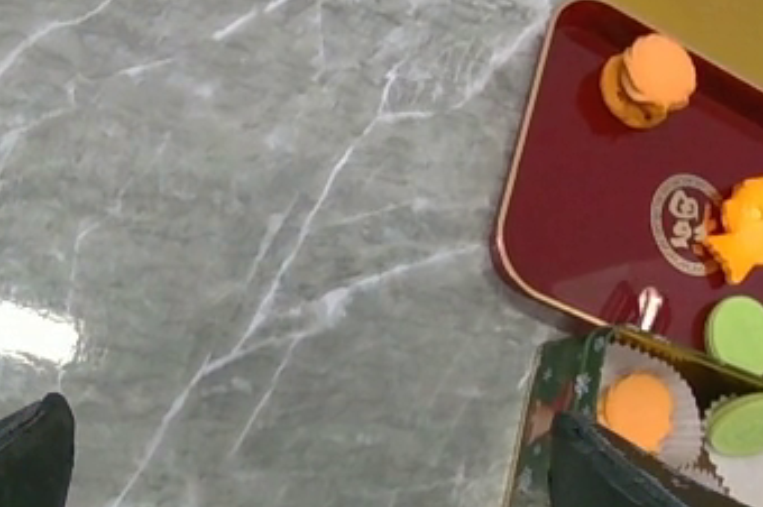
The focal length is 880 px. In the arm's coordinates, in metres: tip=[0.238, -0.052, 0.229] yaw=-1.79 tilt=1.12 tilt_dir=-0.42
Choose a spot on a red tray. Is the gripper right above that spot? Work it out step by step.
Red tray: pixel (593, 225)
Going straight down, the gripper lands at: (125, 469)
Error right in the image ≈ 0.225 m
Error up in the image ≈ 0.127 m
Image right, in the arm's axes = (cos(yaw), sin(yaw)) = (cos(-1.79), sin(-1.79)) = (-0.217, -0.976)
Image up, in the arm's axes = (-sin(yaw), cos(yaw)) = (0.976, -0.217)
Move = error right * image right + error up * image up = 0.225 * (-0.217, -0.976) + 0.127 * (0.976, -0.217) = (0.075, -0.247) m
Target = tip + move = (0.238, -0.052) + (0.075, -0.247) = (0.313, -0.299) m
Length of the move = sqrt(0.075^2 + (-0.247)^2) = 0.258 m
Lined up (within 0.02 m)? 0.258 >= 0.02, so no
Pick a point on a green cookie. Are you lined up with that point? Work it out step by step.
Green cookie: pixel (757, 422)
Going straight down, the gripper lands at: (125, 469)
Error right in the image ≈ 0.294 m
Error up in the image ≈ 0.028 m
Image right, in the arm's axes = (cos(yaw), sin(yaw)) = (cos(-1.79), sin(-1.79)) = (-0.217, -0.976)
Image up, in the arm's axes = (-sin(yaw), cos(yaw)) = (0.976, -0.217)
Move = error right * image right + error up * image up = 0.294 * (-0.217, -0.976) + 0.028 * (0.976, -0.217) = (-0.036, -0.293) m
Target = tip + move = (0.238, -0.052) + (-0.036, -0.293) = (0.202, -0.345) m
Length of the move = sqrt((-0.036)^2 + (-0.293)^2) = 0.295 m
Lined up (within 0.02 m)? 0.295 >= 0.02, so no
